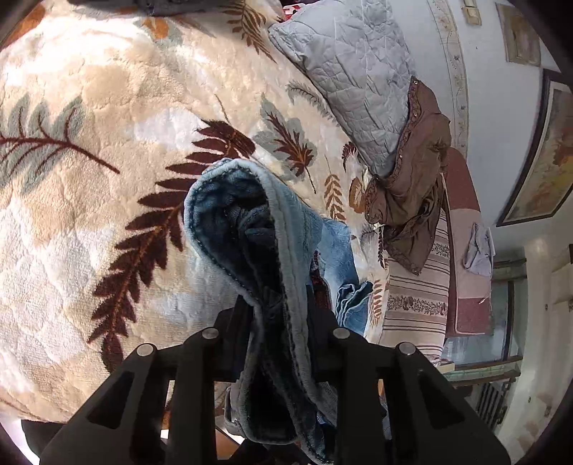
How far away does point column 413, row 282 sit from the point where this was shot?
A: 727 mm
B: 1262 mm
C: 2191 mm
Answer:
A
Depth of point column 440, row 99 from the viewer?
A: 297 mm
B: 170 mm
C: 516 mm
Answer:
C
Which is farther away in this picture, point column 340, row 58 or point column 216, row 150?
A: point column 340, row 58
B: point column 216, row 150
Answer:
A
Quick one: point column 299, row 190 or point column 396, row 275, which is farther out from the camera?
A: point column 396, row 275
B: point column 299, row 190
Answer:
A
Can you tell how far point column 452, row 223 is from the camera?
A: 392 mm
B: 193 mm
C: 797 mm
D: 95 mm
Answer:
C
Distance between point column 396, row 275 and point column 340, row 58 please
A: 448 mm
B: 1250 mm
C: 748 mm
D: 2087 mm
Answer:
C
